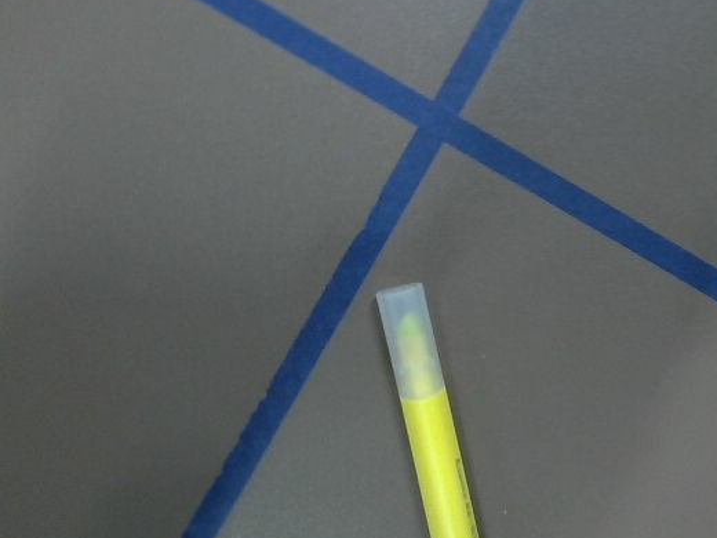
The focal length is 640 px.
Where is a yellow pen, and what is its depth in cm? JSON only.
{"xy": [432, 447], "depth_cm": 20.7}
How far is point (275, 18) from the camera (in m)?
0.209
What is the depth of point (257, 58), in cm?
20.9
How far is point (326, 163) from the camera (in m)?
0.212
